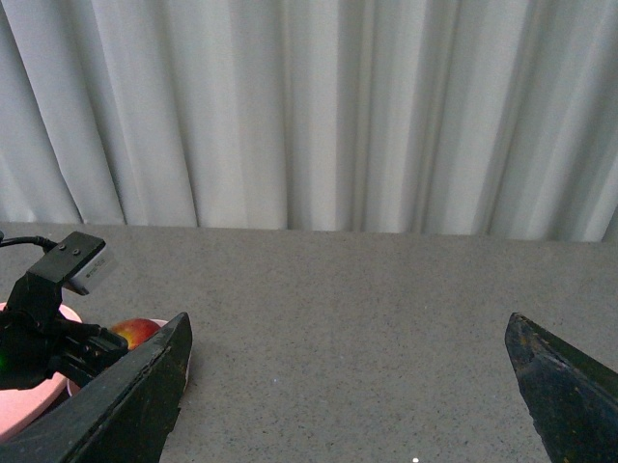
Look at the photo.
[INFO] the apple at (x=136, y=330) left-right relation to gripper: Left
[INFO] the apple at (x=136, y=330) forward offset from the gripper tips along the gripper's axis: 0.196 meters
[INFO] in-hand camera vertical offset from the gripper's centerline to the apple at (x=136, y=330): Down 0.192 meters
